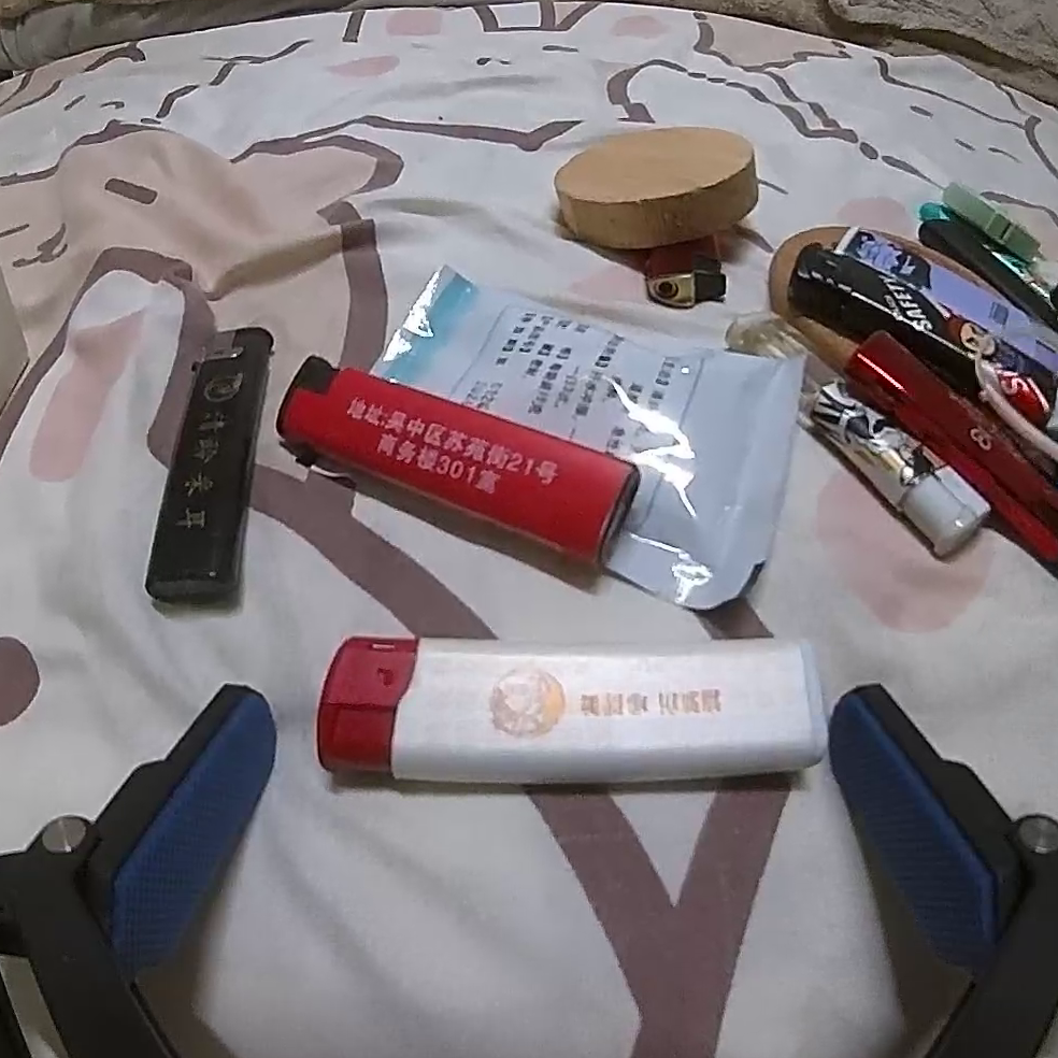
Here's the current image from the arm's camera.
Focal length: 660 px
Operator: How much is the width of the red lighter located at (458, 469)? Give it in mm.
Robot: Around 20 millimeters across.
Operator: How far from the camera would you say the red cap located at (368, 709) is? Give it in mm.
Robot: Estimated at 93 millimeters.
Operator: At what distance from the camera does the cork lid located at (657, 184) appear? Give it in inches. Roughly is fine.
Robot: Roughly 7 inches.
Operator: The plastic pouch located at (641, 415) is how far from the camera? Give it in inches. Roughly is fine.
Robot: The plastic pouch located at (641, 415) sits about 5 inches away.
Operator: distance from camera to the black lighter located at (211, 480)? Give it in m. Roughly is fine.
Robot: The depth is 0.13 meters.
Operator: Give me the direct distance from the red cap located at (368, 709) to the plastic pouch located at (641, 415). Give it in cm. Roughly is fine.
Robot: ~8 centimeters
